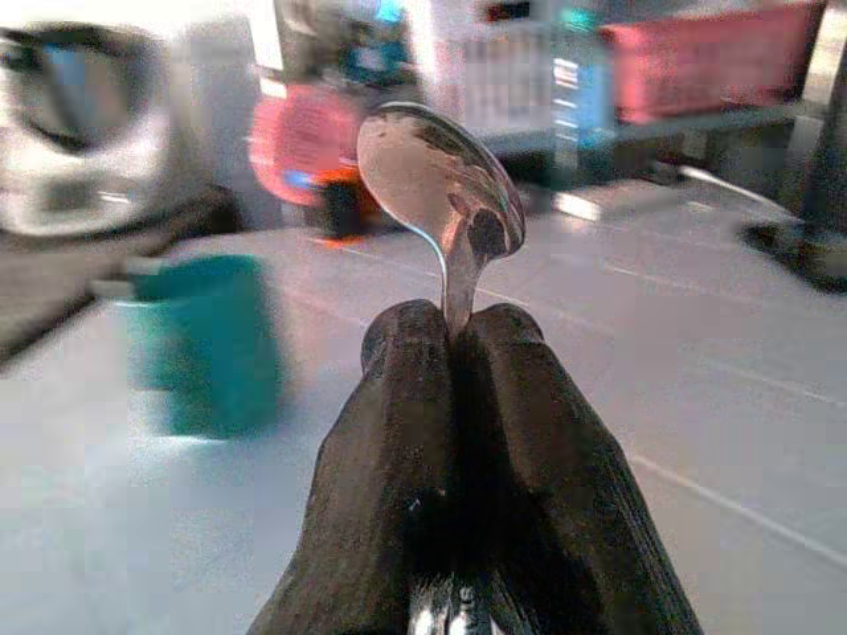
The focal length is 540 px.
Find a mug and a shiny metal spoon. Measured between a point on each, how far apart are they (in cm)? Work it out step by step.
Mug: at (201, 343), depth ≈ 26.5 cm
Shiny metal spoon: at (430, 175), depth ≈ 12.0 cm
Difference across the image ≈ 11.9 cm
Depth difference = 26.5 - 12.0 = 14.5 cm
Straight-line distance = sqrt(difference across the image^2 + depth difference^2) = sqrt(11.9^2 + 14.5^2) = 18.8 cm
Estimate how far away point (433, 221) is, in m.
0.117
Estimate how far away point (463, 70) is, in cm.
68.2
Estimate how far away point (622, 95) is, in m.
0.705
